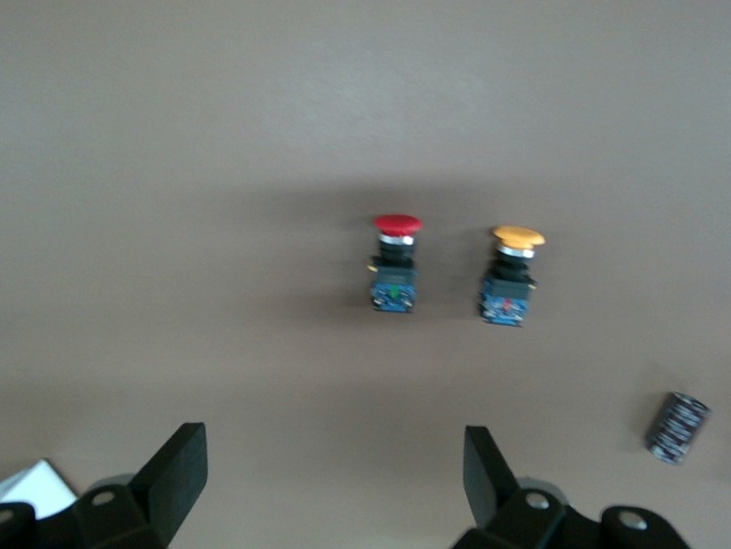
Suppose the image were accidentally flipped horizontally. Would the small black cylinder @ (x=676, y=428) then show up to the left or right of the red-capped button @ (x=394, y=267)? Left
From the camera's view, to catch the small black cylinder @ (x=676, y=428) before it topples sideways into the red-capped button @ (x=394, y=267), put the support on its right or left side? Left
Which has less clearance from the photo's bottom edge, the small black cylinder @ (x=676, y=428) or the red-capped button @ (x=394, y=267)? The small black cylinder
